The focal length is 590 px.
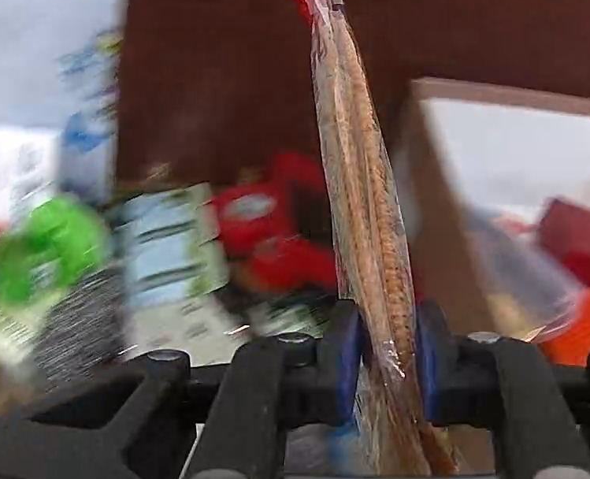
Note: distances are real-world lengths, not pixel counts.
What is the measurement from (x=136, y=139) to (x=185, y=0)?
12.0 centimetres

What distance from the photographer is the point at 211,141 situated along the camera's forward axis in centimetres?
45.4

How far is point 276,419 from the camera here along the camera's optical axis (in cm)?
8.1

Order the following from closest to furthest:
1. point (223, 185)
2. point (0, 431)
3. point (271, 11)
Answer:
point (0, 431)
point (271, 11)
point (223, 185)

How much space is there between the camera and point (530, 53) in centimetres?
42.1

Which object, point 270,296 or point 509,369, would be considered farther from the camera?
point 270,296

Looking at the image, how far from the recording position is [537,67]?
42.8 cm

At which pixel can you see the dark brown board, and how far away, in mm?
[477,16], 398 mm

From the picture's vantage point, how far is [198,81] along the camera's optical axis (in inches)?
16.52

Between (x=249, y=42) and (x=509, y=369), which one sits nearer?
(x=509, y=369)

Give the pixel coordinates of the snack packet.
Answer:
[355, 157]

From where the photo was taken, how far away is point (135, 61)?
0.40 m

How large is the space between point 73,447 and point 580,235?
386 millimetres

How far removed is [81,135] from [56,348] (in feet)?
0.62

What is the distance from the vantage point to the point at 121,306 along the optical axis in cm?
36.8

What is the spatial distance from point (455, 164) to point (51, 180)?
31.6cm

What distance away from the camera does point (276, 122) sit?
448 mm

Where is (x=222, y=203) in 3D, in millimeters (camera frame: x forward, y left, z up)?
(450, 56, 27)

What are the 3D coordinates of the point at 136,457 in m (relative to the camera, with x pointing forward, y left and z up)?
(0.075, 0.022, -0.030)
